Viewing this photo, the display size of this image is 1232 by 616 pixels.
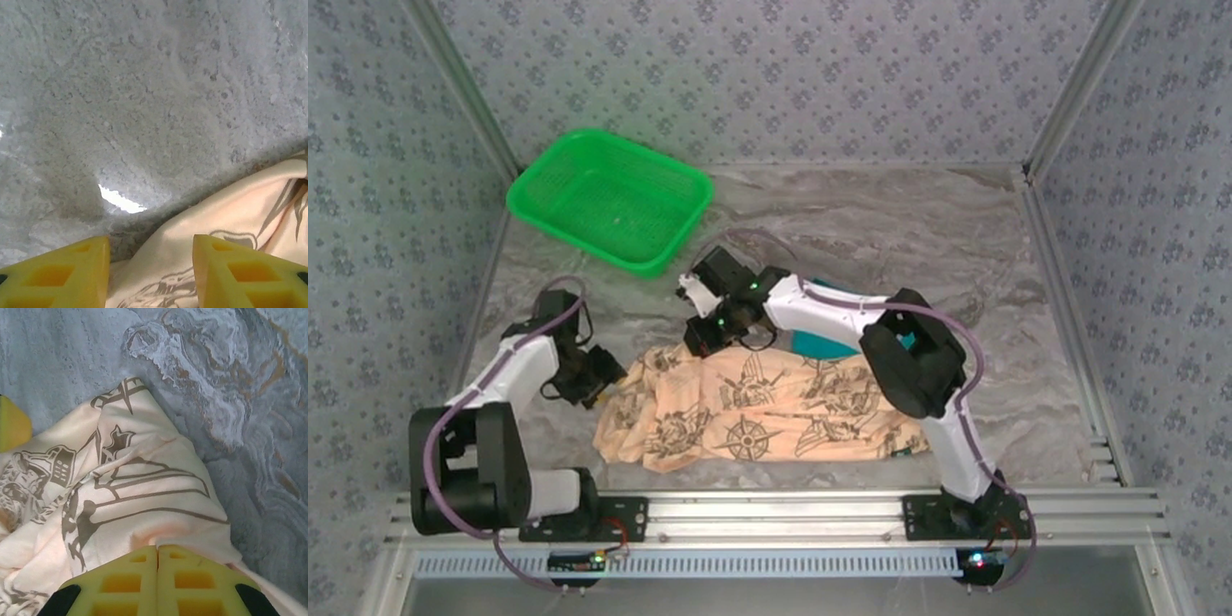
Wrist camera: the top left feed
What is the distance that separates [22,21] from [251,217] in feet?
0.375

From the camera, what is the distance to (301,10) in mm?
84

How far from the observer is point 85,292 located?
0.063m

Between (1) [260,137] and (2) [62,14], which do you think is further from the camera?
(1) [260,137]

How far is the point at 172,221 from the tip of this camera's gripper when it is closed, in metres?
0.018

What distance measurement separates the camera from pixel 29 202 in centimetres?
9.0

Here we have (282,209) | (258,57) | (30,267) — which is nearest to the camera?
(30,267)

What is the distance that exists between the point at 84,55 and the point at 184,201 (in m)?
0.069

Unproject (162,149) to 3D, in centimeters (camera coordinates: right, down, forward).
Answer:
(0.3, -0.2, 9.4)

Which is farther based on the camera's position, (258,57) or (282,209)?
(282,209)

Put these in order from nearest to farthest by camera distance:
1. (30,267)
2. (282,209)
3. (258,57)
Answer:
(30,267) → (258,57) → (282,209)

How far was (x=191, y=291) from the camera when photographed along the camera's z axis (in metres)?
0.116

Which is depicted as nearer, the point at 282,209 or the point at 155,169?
the point at 155,169

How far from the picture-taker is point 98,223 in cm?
10.2

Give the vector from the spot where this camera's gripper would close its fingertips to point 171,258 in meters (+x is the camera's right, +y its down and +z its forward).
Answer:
(0.009, 0.009, 0.013)

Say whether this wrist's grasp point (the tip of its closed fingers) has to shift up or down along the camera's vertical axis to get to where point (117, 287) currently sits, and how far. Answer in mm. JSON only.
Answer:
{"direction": "down", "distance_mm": 19}

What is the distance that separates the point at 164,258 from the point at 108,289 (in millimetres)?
26

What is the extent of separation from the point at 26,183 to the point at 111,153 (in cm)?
3.2

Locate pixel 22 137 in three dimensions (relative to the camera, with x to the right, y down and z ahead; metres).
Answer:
(-0.042, -0.005, 0.079)

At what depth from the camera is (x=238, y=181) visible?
11.1 cm

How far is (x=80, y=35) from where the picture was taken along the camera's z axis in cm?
7.1

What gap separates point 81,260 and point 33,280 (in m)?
0.013

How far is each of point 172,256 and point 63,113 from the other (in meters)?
0.071

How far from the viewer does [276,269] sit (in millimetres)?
65

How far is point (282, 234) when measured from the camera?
0.120 m

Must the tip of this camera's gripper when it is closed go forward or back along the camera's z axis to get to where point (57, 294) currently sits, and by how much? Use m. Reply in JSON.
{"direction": "back", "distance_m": 0.037}

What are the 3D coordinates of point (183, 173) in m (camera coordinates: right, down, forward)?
(0.012, 0.008, 0.102)
